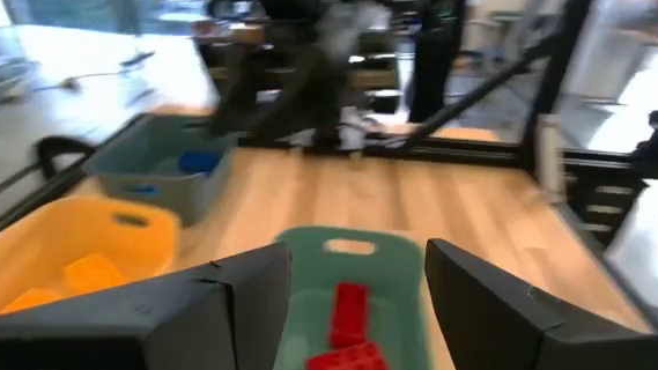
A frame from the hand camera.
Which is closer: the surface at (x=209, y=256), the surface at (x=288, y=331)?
The surface at (x=288, y=331) is nearer.
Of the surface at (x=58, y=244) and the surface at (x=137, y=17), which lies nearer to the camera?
The surface at (x=58, y=244) is closest.
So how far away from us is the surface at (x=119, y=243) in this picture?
Approximately 40.0 cm.
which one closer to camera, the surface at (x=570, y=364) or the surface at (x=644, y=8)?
The surface at (x=570, y=364).
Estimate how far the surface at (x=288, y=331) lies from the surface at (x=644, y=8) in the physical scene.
Roughly 415.8 cm in a straight line.
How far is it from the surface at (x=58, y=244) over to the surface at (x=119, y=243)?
approx 5.7 cm
